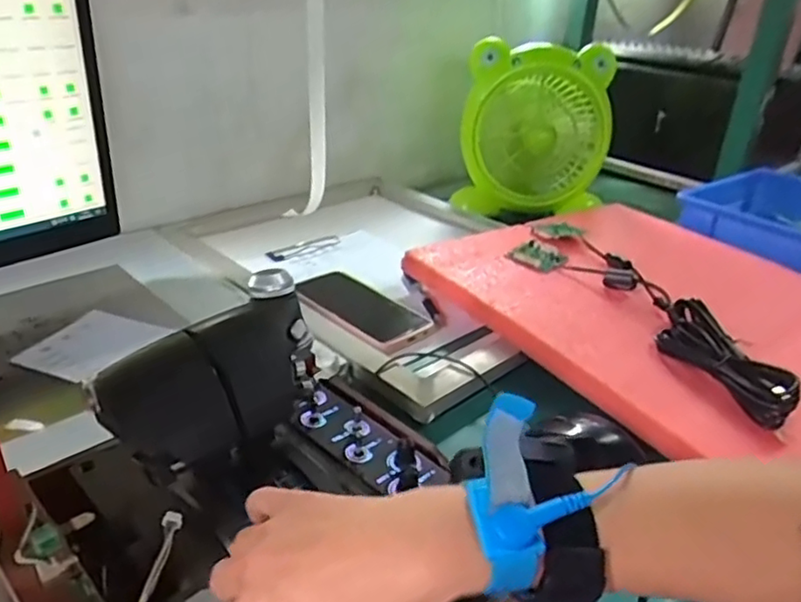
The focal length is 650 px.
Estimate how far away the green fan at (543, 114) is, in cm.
102.6
